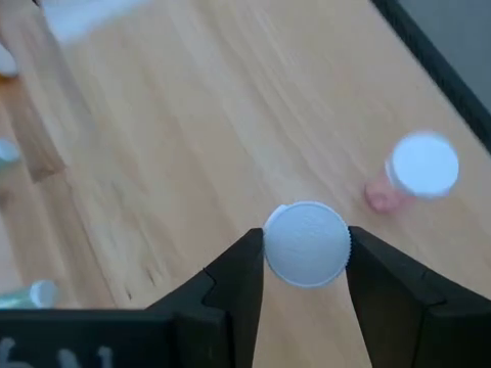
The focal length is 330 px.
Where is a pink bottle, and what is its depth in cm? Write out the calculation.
Pixel: (420, 168)
Edge pixels: (400, 140), (417, 197)
Span in the image = sqrt((417 - 400)^2 + (197 - 140)^2) = 59 px
Actual span: about 2.4 cm
Distance = focal length * actual span / span in the image = 330 * 2.4 / 59 = 13.4 cm
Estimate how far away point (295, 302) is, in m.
0.181
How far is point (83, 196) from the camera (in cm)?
35.3
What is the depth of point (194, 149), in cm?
20.2
